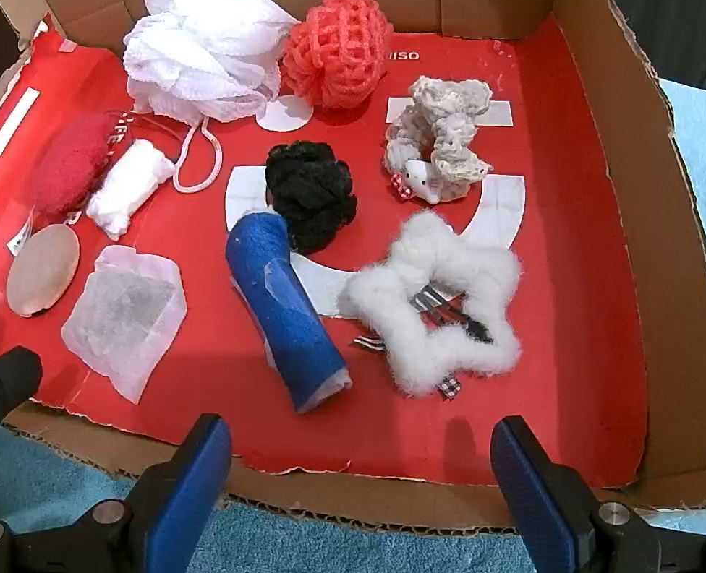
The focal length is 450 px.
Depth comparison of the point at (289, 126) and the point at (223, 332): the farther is the point at (289, 126).
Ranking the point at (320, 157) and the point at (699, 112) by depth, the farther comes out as the point at (699, 112).
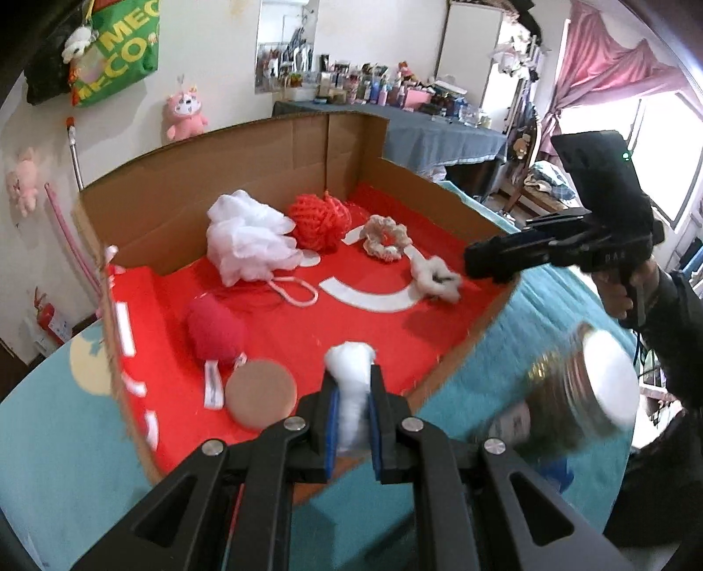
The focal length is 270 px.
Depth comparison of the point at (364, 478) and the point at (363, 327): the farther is the point at (363, 327).
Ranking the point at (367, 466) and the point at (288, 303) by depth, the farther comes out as the point at (288, 303).
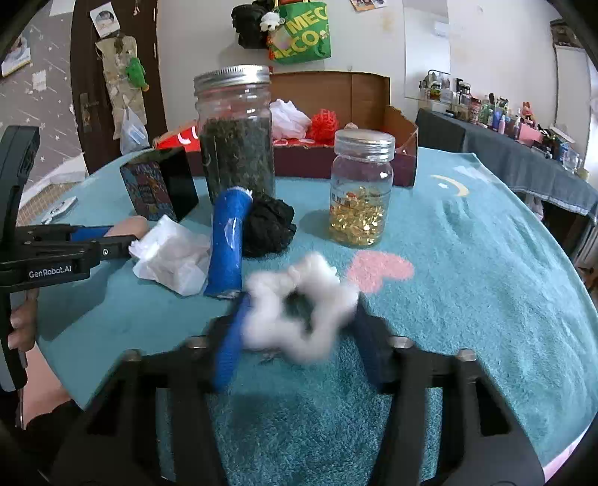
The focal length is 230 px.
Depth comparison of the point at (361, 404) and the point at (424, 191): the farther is the point at (424, 191).
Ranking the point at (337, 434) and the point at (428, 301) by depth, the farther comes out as the point at (428, 301).
